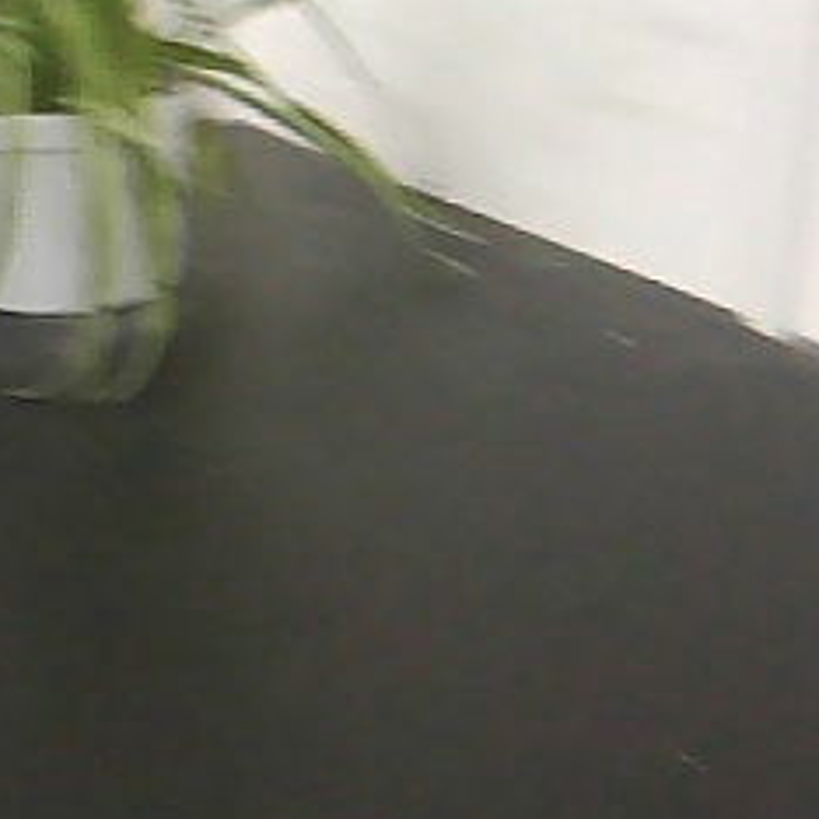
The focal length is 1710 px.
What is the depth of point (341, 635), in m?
0.717
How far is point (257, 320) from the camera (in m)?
1.081
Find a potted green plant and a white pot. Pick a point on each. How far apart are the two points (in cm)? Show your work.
Potted green plant: at (57, 1), depth ≈ 97.8 cm
White pot: at (50, 260), depth ≈ 107.3 cm
Difference across the image ≈ 12.9 cm
Depth difference = 107.3 − 97.8 = 9.5 cm
Straight-line distance = √(difference across the image² + depth difference²) = √(12.9² + 9.5²) = 16.0 cm
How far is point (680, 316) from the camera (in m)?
1.051
